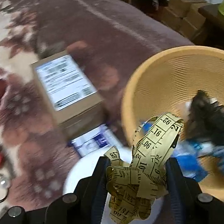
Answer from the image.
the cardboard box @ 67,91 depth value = 12.8 inches
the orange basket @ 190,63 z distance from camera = 13.2 inches
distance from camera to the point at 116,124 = 14.4 inches
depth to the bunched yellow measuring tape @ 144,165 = 4.3 inches
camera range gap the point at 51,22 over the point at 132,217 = 17.2 inches
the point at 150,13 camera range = 57.9 inches
